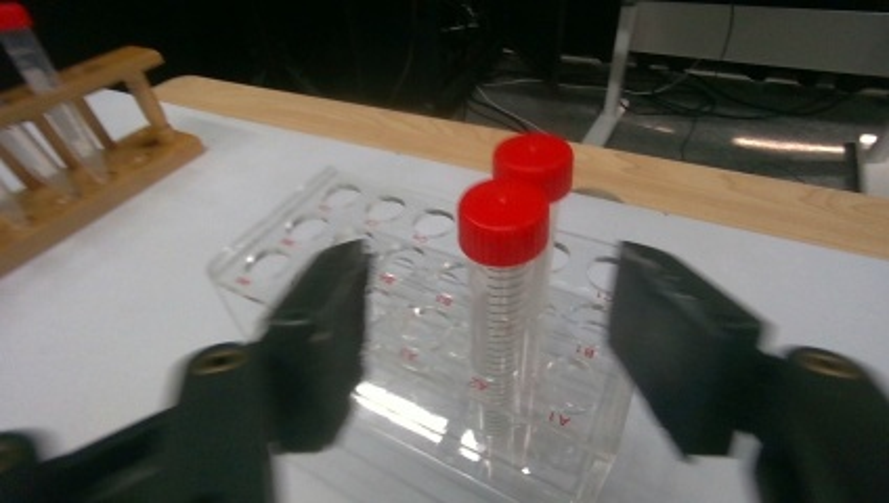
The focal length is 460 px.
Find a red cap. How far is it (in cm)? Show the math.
Position in the image: (504, 204)
Edges: (460, 223), (548, 223)
Span in the image = 548 - 460 = 88 px
Actual span ≈ 1.9 cm
Depth = focal length × actual span / span in the image = 460 × 1.9 / 88 = 9.9 cm
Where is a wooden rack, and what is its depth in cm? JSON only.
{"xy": [143, 156], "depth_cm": 36.5}
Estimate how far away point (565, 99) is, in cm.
176.0
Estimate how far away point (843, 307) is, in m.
0.225
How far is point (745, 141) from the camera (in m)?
1.437
